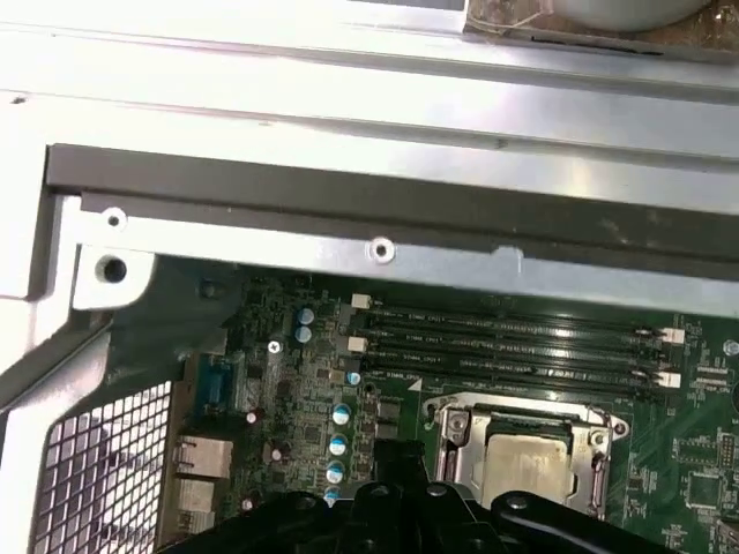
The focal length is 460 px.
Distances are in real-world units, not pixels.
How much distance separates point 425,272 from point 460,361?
0.511 ft

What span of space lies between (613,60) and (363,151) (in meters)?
0.15

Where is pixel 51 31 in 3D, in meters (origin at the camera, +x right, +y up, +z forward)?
(-0.180, 0.143, 0.259)

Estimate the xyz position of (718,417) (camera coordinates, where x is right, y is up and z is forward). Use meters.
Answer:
(0.176, -0.068, 0.226)

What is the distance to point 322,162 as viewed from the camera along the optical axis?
0.26 m

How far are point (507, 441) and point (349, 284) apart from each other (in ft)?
0.35

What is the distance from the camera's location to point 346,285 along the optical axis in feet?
0.76

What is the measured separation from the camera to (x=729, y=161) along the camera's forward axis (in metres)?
0.26

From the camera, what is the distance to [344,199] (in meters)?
0.08

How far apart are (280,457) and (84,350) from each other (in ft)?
0.46

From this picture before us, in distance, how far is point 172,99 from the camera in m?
0.26

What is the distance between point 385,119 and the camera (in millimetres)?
259

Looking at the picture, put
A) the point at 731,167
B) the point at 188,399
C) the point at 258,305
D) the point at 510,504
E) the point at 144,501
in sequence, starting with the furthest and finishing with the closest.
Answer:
the point at 731,167 → the point at 258,305 → the point at 188,399 → the point at 144,501 → the point at 510,504

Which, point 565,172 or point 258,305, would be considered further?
point 565,172

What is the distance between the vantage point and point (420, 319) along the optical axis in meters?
0.23

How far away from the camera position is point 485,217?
0.08m

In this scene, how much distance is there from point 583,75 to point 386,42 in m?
0.11

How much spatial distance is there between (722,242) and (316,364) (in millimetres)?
181

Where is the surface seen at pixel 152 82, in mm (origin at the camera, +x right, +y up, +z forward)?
(-122, 114, 259)

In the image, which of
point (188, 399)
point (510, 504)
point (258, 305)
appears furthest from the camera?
point (258, 305)

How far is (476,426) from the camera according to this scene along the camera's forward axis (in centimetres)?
22.1

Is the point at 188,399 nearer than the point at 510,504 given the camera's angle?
No

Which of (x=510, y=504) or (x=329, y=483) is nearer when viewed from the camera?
(x=510, y=504)
